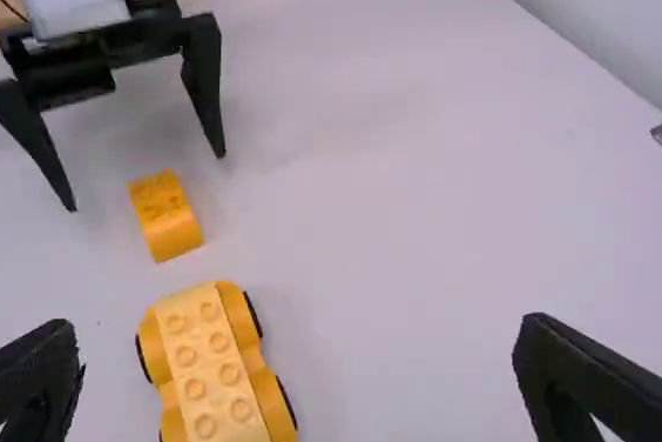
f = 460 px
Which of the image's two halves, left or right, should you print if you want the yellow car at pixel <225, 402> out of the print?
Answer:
right
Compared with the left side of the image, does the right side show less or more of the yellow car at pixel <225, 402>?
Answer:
less
